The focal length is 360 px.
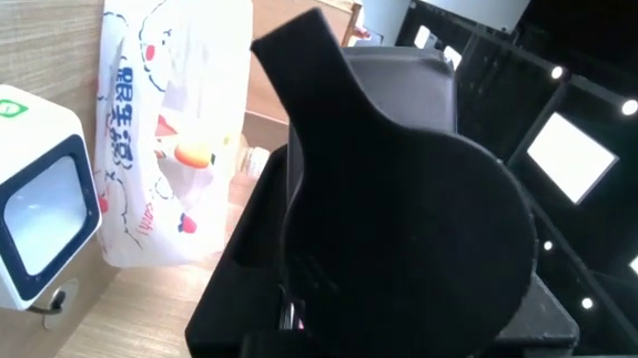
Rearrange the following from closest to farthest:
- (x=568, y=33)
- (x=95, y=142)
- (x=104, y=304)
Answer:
(x=95, y=142) → (x=104, y=304) → (x=568, y=33)

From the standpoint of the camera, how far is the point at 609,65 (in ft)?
10.585

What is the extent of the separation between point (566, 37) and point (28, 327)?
4802 millimetres

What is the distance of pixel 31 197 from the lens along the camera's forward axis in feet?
0.726

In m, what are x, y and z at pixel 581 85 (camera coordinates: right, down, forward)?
(2.459, -0.873, 3.329)

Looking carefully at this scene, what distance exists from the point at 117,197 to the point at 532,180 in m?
4.158

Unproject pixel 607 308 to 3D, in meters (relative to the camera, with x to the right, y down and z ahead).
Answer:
(2.113, 0.952, 2.623)

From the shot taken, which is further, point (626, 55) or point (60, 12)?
point (626, 55)

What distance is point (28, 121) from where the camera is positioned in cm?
22.5

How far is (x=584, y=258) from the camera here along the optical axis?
300.6cm

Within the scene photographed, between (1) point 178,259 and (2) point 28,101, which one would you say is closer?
(2) point 28,101

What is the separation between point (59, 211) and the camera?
0.823 ft

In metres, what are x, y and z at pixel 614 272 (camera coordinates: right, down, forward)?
(2.273, 0.719, 2.755)

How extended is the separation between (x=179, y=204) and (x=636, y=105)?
3.567m

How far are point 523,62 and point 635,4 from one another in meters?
1.175

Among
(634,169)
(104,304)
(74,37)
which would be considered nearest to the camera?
(74,37)

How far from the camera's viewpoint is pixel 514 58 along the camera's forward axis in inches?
172.15

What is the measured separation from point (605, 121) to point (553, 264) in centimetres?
134.1

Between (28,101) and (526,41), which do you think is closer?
(28,101)

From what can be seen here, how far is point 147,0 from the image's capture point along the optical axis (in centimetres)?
32.4

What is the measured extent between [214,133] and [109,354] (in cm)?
32.4

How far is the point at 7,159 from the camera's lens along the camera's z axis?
0.200m

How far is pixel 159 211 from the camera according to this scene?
0.397 metres
